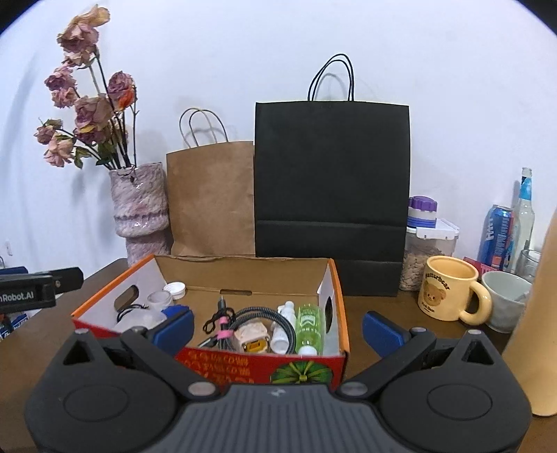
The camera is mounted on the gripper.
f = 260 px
**From where this photo was taken, how far away is the surface at (428, 318)? I need it in cm. Answer in JSON.**
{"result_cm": 36.0}

**What distance is the surface at (297, 236) from the camera at? I need it in cm. Answer in JSON.**
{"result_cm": 43.6}

**For this image, determine the depth of the surface at (191, 249). I need it in cm. Answer in JSON.**
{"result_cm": 54.1}

**How far back from the lens is the surface at (235, 361)? I need it in cm. Answer in JSON.**
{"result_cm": 22.2}

**Depth-wise, the surface at (238, 134) or the surface at (363, 162): which comes first? Answer in JSON.**
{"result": "surface at (363, 162)"}

**Would the surface at (204, 67) be more than 95 cm from the camera in this shot? Answer in JSON.**
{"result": false}

